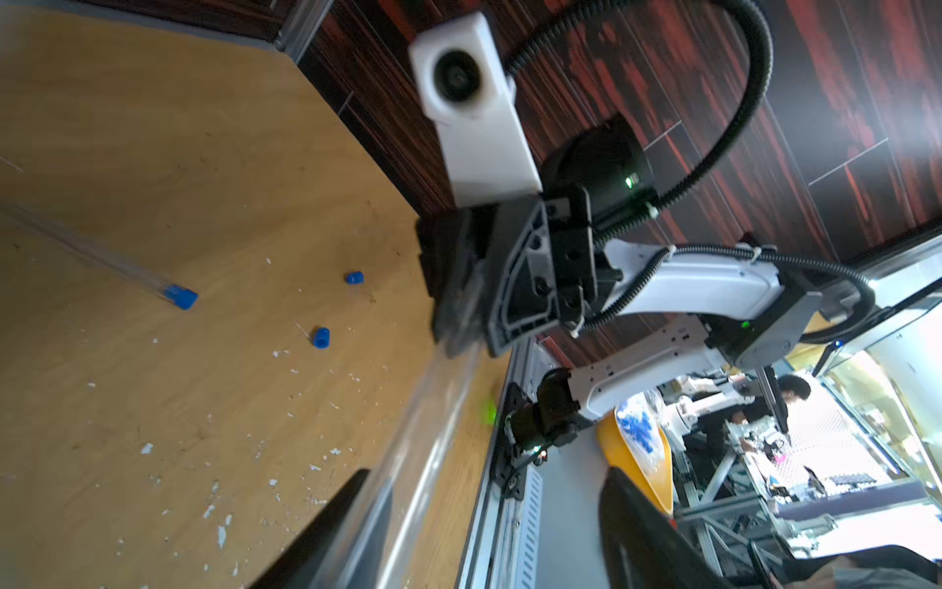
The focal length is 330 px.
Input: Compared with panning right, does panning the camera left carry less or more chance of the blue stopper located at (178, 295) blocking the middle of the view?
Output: More.
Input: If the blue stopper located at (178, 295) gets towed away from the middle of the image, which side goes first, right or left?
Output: Left.
